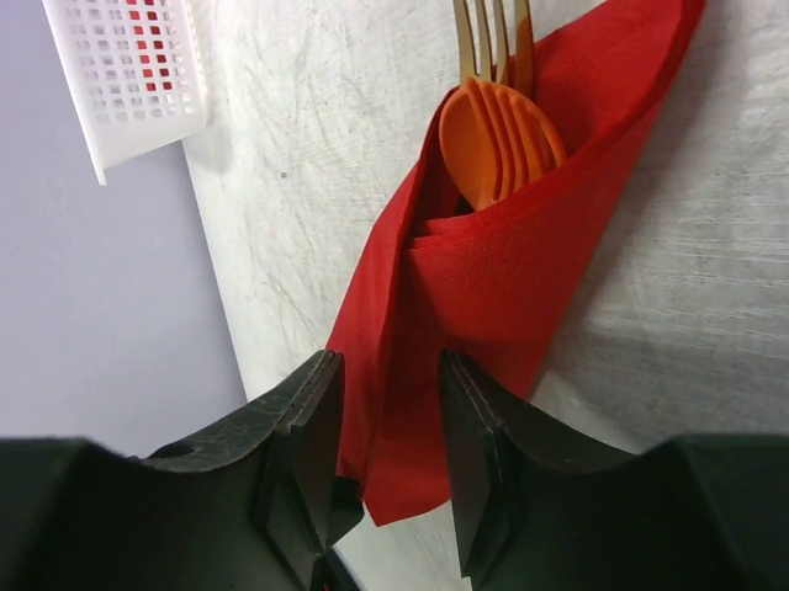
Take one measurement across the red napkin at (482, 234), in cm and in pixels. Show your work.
Physical size ≈ 5.7 cm
Edge pixels: (395, 195), (579, 279)
Size in the image = √((579 - 395)² + (279 - 195)²) = 202 px
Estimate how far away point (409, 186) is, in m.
0.140
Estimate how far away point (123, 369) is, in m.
0.668
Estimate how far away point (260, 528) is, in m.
0.061
